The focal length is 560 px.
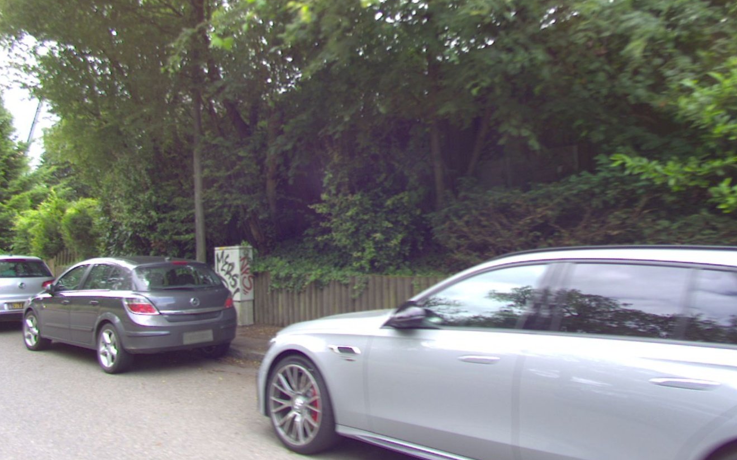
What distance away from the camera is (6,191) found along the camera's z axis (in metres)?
23.8

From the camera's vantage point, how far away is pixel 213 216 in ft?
40.6

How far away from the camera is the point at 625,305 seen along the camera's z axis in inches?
158

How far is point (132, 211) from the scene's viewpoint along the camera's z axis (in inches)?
486

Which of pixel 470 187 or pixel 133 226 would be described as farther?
pixel 133 226

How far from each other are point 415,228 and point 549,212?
2.34m

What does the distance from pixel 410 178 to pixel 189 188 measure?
550 centimetres

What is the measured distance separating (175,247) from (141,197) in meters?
1.29

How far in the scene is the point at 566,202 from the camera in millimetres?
6618

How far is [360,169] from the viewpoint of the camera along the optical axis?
9.52 meters

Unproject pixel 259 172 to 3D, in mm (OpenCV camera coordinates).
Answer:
(-2128, -1090, 10840)

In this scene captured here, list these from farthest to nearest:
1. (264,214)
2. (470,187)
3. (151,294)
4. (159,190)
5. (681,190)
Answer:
(159,190), (264,214), (470,187), (151,294), (681,190)

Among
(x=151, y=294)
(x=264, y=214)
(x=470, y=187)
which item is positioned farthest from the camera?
(x=264, y=214)

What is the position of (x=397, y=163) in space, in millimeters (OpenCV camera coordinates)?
(467, -1041, 9035)

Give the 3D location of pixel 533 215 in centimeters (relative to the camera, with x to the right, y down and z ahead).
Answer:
(211, -17, 718)

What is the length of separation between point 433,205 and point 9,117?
77.7 feet

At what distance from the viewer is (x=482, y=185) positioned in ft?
29.1

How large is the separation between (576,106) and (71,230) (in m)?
13.6

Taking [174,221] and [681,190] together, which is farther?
[174,221]

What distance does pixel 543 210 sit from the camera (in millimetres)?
6690

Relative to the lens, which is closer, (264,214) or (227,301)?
(227,301)

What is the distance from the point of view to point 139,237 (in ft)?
43.9

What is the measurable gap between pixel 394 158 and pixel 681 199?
443 cm
